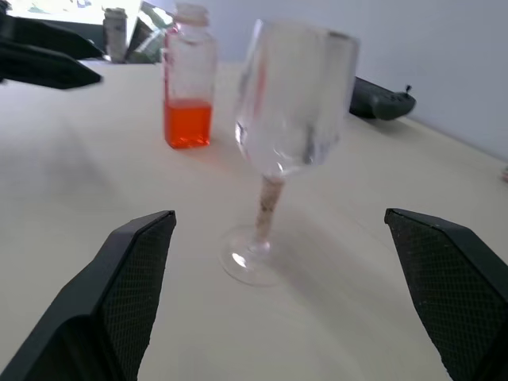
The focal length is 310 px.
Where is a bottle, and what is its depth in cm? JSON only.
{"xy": [189, 55], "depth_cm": 32.6}
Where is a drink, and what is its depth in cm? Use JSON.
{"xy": [187, 115], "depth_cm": 36.9}
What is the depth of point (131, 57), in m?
1.015
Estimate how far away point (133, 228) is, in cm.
8.0
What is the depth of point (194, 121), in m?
0.377
